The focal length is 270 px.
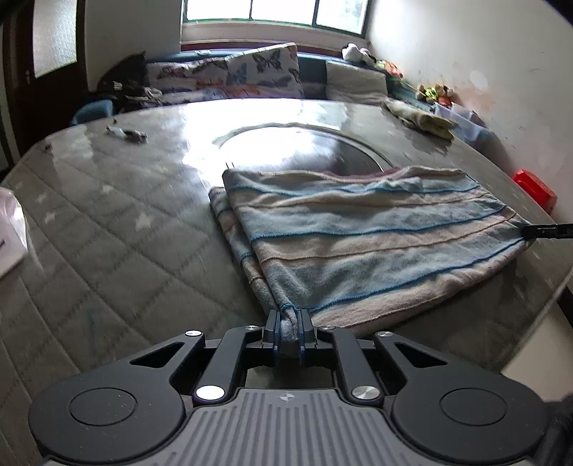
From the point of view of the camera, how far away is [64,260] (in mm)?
187

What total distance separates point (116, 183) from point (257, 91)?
173.1 centimetres

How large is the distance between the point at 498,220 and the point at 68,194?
601 millimetres

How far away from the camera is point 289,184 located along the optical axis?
10.94 inches

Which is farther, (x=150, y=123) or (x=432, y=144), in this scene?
(x=432, y=144)

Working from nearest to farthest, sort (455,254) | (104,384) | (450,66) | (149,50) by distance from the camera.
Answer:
1. (104,384)
2. (455,254)
3. (149,50)
4. (450,66)

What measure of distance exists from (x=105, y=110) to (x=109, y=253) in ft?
4.373

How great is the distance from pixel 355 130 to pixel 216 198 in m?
0.376

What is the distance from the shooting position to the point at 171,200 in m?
0.265

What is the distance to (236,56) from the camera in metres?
1.488

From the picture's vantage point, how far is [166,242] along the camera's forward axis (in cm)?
22.2

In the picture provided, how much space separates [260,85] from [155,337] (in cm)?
195.2

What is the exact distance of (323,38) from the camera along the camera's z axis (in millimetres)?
2144

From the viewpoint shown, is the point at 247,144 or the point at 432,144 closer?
the point at 247,144

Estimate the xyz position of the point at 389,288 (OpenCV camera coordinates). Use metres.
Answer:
(0.080, 0.029, 0.198)

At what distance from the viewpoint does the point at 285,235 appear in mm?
219

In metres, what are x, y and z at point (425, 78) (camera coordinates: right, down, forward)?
(1.263, -1.592, 1.816)

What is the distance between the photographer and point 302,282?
0.188m

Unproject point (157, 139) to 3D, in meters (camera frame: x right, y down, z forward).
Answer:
(-0.221, -0.188, 0.378)

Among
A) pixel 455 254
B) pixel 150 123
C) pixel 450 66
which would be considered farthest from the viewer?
pixel 450 66

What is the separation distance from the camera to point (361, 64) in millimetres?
1896

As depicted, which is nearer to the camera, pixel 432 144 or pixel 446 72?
pixel 432 144

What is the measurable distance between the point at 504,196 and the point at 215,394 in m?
0.634
